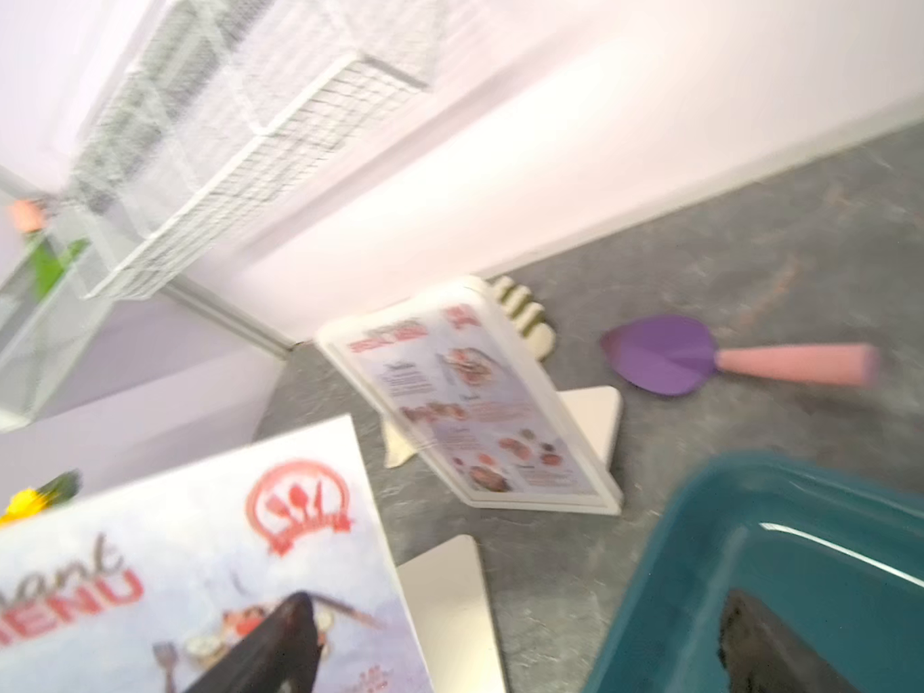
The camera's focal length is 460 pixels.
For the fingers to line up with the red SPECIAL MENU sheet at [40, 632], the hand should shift 13cm to the left.
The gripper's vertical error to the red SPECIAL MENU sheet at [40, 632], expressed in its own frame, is 3cm down.
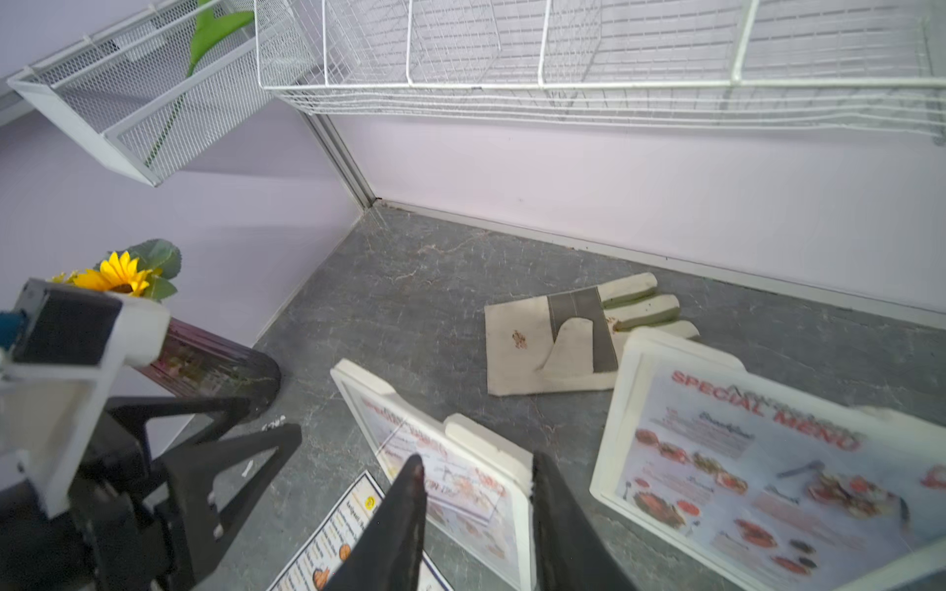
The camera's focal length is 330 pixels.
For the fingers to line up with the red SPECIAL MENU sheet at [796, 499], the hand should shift 19cm to the right.
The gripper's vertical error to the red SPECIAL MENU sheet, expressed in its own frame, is 11cm down.
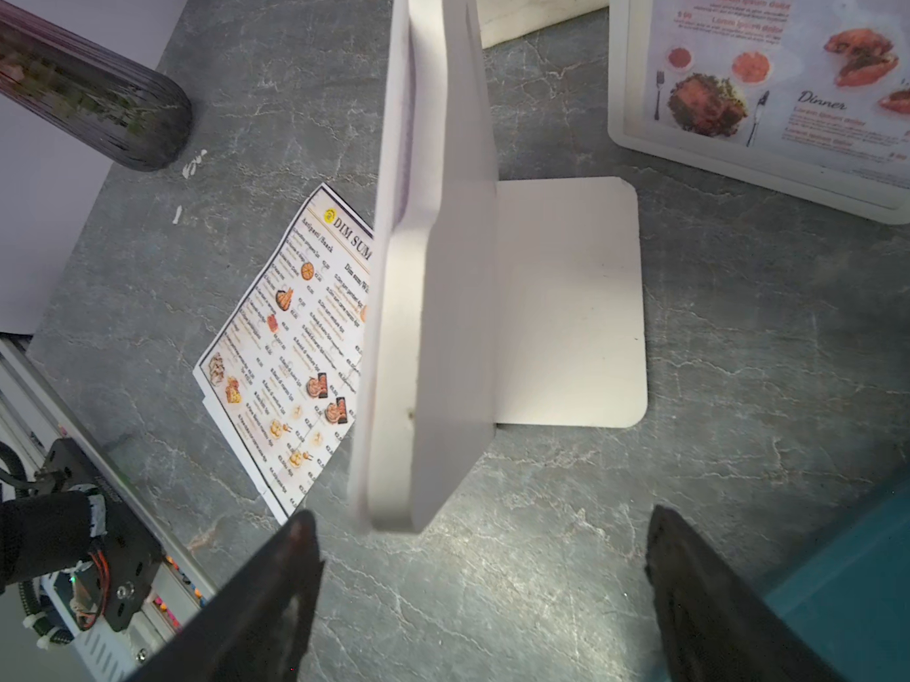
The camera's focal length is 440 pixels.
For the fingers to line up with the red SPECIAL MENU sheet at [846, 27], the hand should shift 14cm to the right.
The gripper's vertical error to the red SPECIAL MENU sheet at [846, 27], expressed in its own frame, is 10cm up.
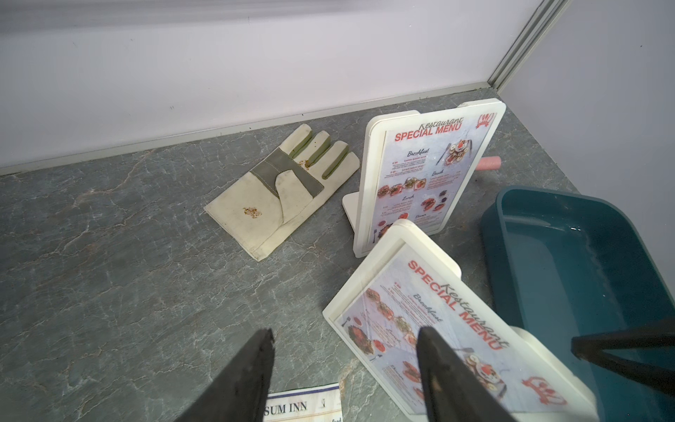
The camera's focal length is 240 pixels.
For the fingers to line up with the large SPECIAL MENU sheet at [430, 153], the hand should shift 10cm to the right.
